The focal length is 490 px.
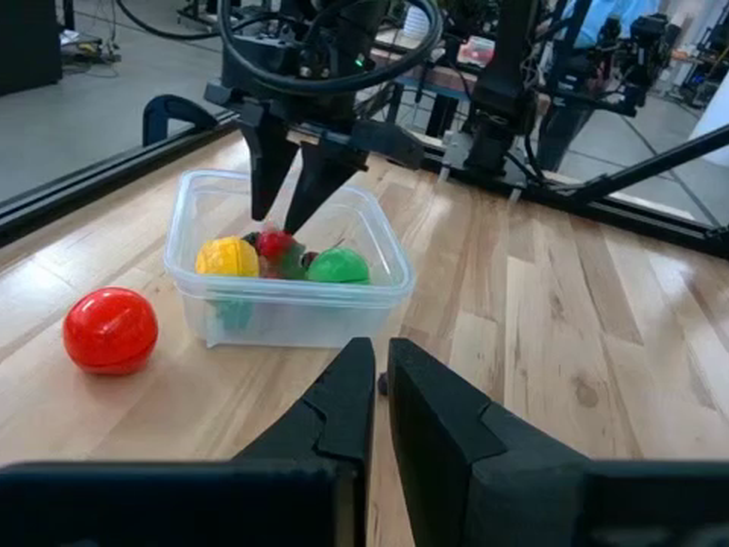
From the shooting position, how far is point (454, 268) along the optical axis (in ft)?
1.64

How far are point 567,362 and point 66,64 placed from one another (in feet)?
13.70

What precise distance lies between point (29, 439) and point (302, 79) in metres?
0.26

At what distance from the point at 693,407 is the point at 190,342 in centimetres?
38.8

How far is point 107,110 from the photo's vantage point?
2946mm

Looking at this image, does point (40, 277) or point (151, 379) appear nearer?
point (151, 379)

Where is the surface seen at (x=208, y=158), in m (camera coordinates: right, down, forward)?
(-0.191, -0.141, 0.596)

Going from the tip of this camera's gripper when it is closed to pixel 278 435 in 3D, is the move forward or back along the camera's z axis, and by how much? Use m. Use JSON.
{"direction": "back", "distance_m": 0.047}

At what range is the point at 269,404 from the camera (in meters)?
0.30

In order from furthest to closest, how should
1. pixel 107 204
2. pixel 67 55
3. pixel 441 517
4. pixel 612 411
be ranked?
pixel 67 55 → pixel 107 204 → pixel 612 411 → pixel 441 517

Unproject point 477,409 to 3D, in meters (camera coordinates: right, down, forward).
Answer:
(0.016, 0.020, 0.072)

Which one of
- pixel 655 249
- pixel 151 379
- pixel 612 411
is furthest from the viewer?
pixel 655 249

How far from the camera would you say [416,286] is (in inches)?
17.91

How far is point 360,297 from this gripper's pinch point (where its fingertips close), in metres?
0.20

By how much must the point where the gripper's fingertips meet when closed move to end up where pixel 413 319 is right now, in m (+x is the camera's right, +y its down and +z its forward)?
(0.035, 0.018, 0.299)

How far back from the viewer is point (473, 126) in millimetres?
731

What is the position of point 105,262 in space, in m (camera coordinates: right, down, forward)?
(-0.205, -0.009, 0.379)

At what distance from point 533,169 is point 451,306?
38.4cm

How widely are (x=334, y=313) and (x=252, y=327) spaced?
2.14 inches

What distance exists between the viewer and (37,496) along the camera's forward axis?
3.3 centimetres

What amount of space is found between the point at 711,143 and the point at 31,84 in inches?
141.36

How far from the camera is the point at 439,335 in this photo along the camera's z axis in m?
0.40

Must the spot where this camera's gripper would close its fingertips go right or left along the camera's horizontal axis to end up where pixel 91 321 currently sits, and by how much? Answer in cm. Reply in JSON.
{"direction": "left", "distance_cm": 15.9}

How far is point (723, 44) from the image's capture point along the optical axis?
12.478ft

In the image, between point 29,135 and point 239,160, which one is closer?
point 239,160

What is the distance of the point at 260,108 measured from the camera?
0.33 meters
